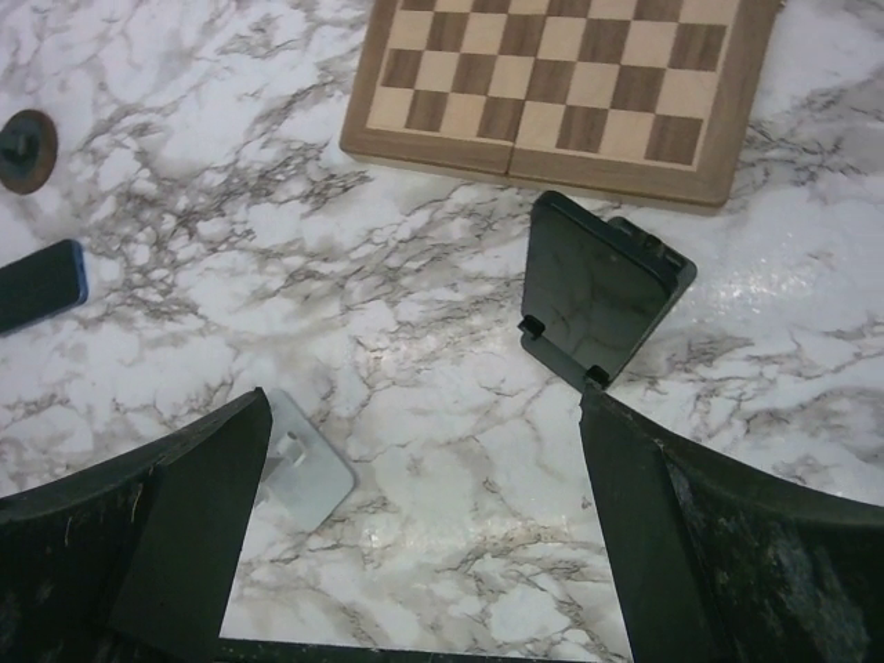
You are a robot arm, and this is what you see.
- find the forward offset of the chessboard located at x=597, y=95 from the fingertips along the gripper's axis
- Roughly 0.276 m.
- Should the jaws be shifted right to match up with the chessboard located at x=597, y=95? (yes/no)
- Yes.
